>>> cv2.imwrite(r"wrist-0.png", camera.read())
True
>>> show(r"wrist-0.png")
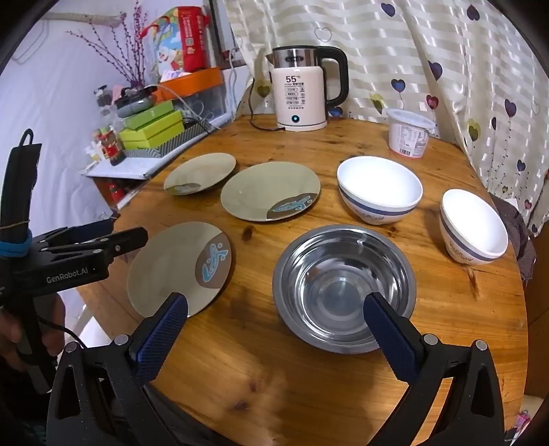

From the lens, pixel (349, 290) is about 7.8 in away.
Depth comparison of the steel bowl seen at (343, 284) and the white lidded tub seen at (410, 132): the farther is the white lidded tub.
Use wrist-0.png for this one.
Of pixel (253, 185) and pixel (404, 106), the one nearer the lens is pixel (253, 185).
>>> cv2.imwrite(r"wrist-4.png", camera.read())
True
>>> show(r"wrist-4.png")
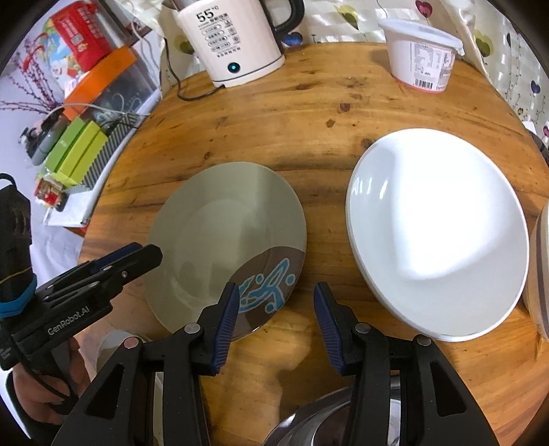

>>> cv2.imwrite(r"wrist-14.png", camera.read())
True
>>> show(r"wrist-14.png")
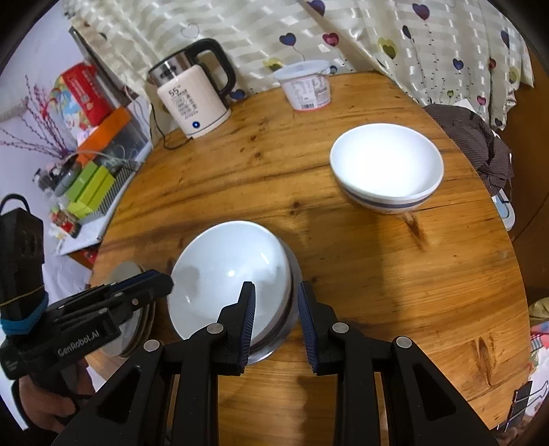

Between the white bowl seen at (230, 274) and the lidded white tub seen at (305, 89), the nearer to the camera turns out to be the white bowl.
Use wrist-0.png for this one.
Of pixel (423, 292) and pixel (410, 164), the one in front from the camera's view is pixel (423, 292).
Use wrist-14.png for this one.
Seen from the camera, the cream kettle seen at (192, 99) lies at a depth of 15.9 in.
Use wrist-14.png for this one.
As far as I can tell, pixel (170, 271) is 10.5 in from the camera.
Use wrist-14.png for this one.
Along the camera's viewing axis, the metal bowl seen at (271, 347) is 5.2 in out.
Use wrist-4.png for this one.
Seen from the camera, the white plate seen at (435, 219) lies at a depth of 3.9 in.
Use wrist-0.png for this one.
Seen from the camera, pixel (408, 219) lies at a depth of 10.1 in.
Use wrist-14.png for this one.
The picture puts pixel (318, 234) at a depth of 8.6 in.
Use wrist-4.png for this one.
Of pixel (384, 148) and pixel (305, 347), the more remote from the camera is pixel (305, 347).
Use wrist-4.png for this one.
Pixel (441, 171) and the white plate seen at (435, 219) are 1.1 in apart.
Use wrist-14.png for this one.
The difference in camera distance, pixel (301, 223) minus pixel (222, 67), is -6.0 in.
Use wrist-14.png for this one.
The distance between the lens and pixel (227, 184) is 12.6 in.
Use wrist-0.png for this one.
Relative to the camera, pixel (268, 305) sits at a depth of 8.0 in.
